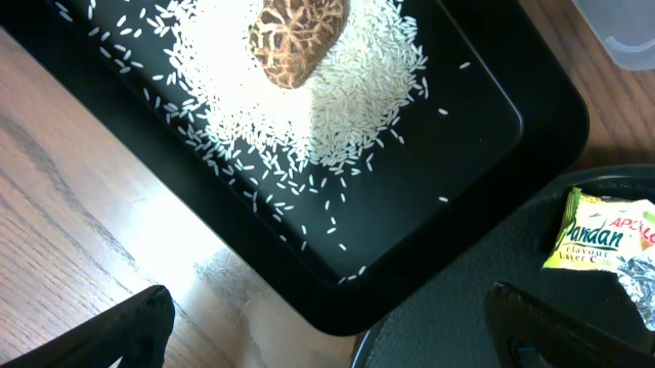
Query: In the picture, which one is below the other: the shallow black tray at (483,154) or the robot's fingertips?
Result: The robot's fingertips
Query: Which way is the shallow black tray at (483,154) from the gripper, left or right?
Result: Right
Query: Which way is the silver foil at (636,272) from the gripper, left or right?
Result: Right
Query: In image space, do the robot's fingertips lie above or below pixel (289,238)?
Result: Below
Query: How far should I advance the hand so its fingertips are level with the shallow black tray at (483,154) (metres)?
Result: Approx. 0.128 m
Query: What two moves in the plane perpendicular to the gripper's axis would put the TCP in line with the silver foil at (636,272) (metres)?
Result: Right 0.213 m / down 0.083 m
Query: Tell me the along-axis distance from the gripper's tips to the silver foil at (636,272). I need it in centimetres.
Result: Approx. 10.8 cm
